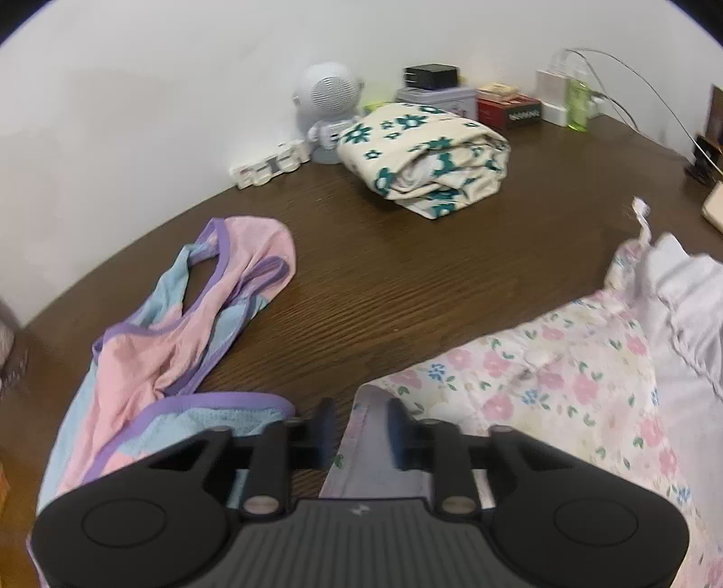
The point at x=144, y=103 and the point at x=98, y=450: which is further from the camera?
point at x=144, y=103
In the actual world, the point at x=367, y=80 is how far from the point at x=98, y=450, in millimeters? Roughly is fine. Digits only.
522
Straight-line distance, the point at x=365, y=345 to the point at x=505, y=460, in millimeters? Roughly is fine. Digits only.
145
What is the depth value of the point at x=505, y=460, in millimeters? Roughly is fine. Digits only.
73
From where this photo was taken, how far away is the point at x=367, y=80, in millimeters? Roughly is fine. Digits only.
382
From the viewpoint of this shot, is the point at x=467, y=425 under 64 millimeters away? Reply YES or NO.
NO
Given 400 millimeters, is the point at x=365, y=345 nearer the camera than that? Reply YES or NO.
YES
